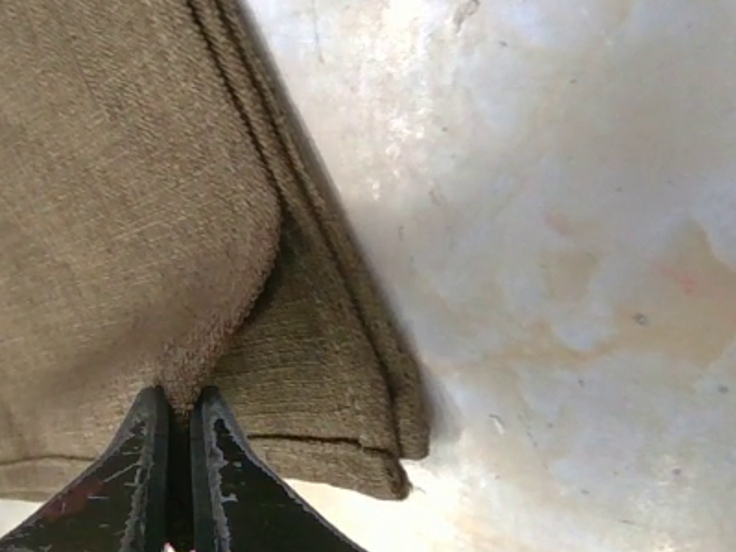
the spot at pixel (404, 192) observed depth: 135mm.
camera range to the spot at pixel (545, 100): 116mm.
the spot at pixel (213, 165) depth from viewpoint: 147mm.
